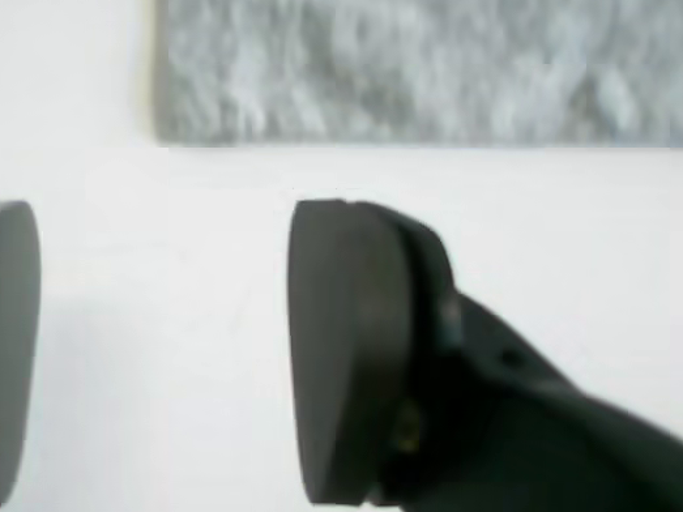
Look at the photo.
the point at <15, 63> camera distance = 18.0cm.
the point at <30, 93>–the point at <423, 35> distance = 10.1cm.
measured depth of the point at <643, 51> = 17.7cm.
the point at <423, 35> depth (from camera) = 17.9cm.
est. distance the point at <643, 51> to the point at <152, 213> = 11.7cm.
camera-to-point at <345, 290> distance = 8.9cm.
